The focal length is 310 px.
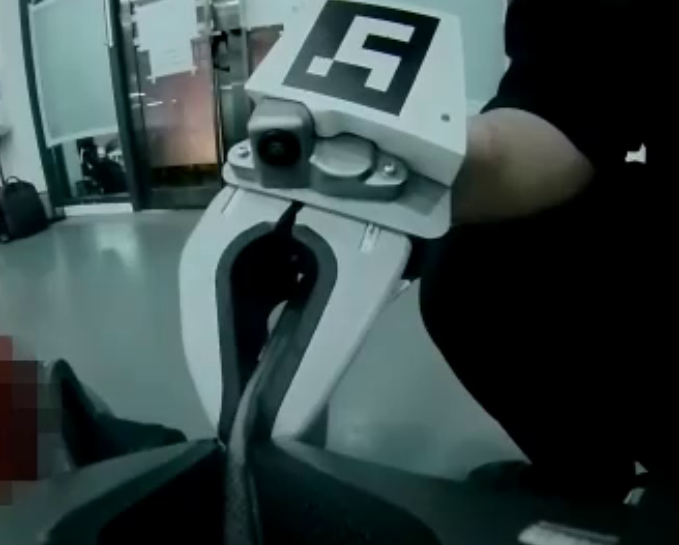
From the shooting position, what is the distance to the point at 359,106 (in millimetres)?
105

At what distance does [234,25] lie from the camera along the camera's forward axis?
1.473 meters

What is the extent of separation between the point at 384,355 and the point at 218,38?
1883 mm

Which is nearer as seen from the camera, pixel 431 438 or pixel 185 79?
pixel 431 438

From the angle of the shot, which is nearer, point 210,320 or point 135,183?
point 210,320

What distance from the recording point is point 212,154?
1.793 m

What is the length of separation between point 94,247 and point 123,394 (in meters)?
1.130

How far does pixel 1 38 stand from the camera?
1.022 metres

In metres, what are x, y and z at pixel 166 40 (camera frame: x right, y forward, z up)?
(-0.935, 1.464, 1.462)

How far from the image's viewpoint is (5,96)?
1184 millimetres

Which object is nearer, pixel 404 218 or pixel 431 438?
pixel 404 218

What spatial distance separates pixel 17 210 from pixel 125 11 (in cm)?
149.4

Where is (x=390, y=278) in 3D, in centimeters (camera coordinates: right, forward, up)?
(1.8, 11.4, -0.2)

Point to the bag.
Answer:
(245, 543)

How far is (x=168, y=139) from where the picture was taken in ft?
5.683

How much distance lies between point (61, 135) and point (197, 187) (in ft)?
4.050

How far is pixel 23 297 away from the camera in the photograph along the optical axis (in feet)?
2.496

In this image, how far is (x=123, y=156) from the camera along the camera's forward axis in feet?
5.552
